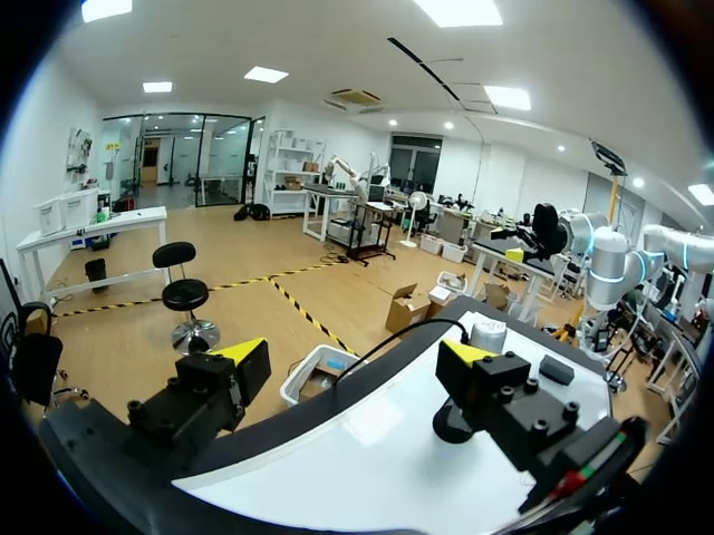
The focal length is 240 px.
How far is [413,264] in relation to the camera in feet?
10.812

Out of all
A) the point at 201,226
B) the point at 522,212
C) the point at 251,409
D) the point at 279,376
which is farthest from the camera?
the point at 522,212

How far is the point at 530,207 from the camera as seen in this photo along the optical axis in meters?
3.866

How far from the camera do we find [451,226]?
13.101ft

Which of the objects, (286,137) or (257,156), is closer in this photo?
(286,137)

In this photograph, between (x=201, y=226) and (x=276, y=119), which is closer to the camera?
(x=201, y=226)

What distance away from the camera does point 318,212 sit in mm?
5204

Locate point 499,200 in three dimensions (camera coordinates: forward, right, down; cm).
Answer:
(424.9, 303.8, -128.9)

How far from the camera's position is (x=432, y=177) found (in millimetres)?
5289

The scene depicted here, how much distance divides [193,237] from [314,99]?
360.9 centimetres

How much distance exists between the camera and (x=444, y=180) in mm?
5118

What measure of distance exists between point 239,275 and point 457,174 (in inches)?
195.21

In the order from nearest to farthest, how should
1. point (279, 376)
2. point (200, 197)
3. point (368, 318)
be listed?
point (279, 376), point (368, 318), point (200, 197)

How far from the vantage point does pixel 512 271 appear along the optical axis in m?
3.592

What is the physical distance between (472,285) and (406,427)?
167.6 cm

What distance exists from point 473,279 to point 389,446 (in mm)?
1723

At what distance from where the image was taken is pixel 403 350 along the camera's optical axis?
488 millimetres

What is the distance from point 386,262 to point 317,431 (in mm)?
2965

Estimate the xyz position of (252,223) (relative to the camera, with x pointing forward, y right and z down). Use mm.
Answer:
(3942, -1882, -670)

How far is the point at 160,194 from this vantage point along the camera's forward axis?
3.665 m

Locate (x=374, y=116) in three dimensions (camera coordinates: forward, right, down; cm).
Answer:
(451.4, 38.9, -319.1)

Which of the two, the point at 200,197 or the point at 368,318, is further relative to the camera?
the point at 200,197

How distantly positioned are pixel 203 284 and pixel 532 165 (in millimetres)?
5662
